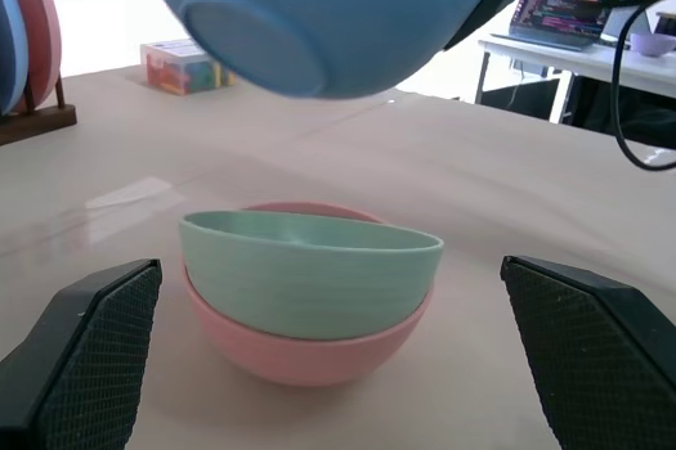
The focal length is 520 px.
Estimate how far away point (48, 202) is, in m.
0.415
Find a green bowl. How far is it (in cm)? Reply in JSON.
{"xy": [287, 274], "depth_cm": 19.7}
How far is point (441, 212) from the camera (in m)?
0.432
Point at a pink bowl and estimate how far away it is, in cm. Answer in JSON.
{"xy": [285, 360], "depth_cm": 21.6}
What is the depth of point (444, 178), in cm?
49.7
